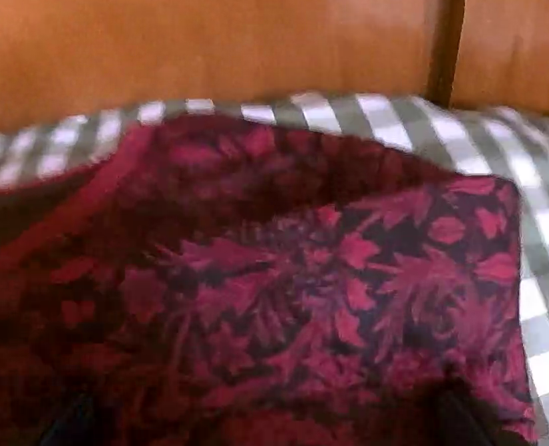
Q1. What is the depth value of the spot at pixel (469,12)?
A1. Maybe 22.6 cm.

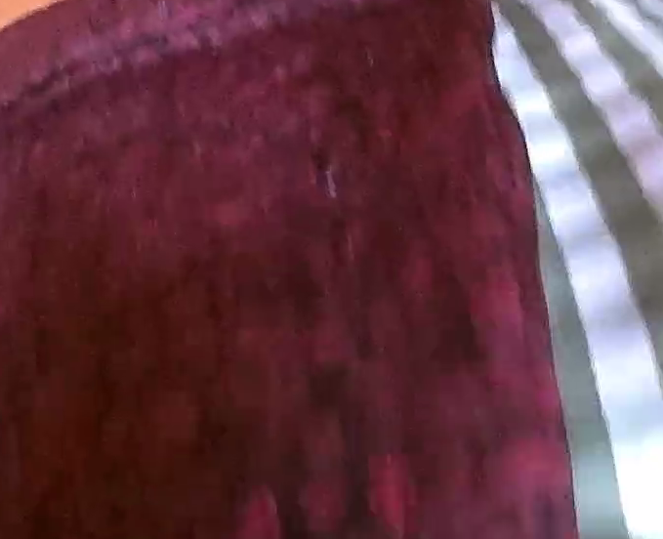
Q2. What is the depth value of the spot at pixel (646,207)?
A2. Maybe 15.5 cm.

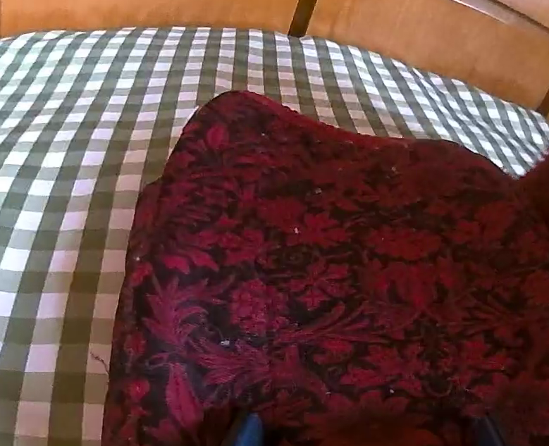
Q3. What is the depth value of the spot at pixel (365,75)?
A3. Maybe 40.9 cm.

